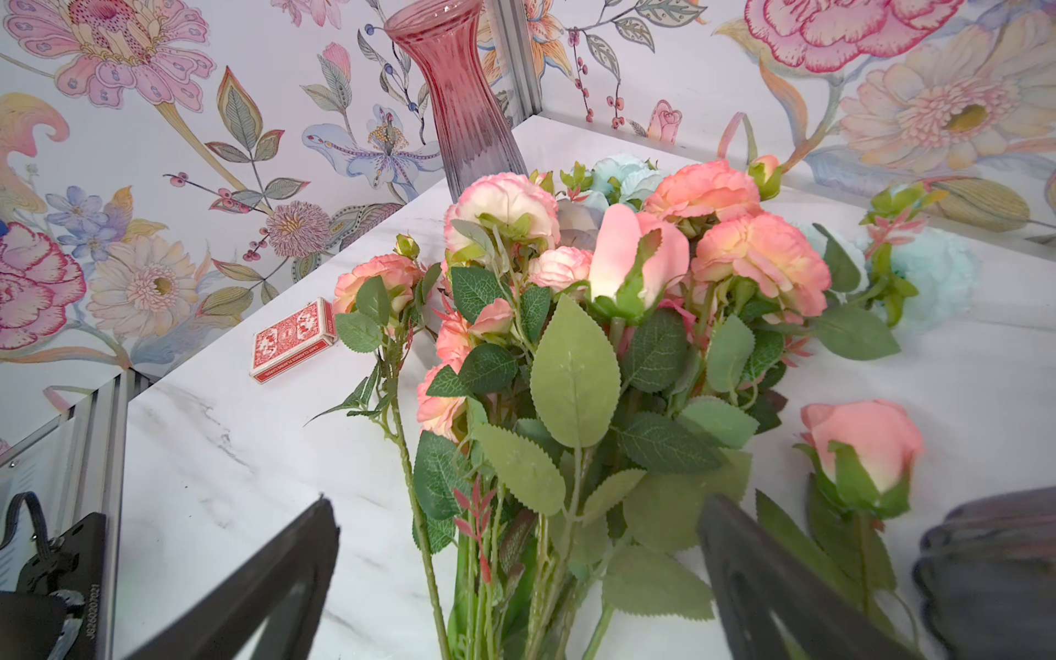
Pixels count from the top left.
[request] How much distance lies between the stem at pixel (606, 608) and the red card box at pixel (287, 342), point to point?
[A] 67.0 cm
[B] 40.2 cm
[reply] B
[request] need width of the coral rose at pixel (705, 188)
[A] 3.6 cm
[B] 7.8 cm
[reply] A
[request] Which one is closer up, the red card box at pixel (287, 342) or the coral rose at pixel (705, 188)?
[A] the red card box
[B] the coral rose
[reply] B
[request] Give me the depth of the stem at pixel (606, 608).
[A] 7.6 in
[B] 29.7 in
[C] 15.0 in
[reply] A
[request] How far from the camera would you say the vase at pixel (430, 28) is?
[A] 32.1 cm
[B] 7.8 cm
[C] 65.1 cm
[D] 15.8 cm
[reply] A
